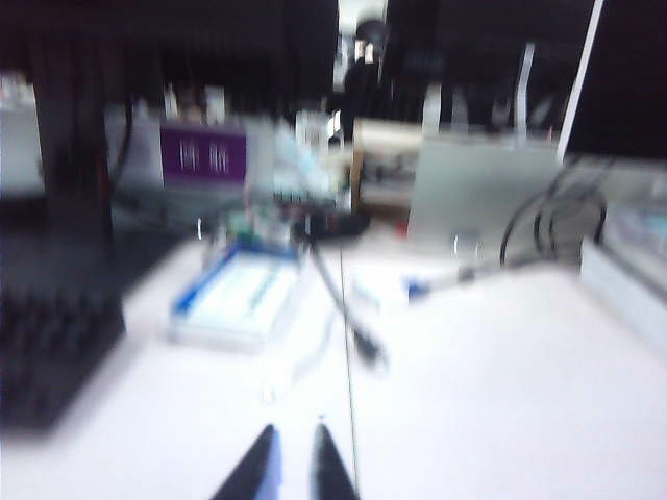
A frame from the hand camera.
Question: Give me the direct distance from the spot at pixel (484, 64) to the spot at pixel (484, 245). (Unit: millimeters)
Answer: Roughly 309 millimeters

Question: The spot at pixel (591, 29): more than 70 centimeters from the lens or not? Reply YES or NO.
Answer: NO

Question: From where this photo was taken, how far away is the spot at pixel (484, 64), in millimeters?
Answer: Roughly 779 millimeters

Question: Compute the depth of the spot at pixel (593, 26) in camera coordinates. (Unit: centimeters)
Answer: Roughly 43.3 centimeters

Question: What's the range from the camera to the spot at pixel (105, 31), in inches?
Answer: Roughly 16.8 inches

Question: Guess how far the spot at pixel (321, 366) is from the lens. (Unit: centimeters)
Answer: Roughly 41.8 centimeters

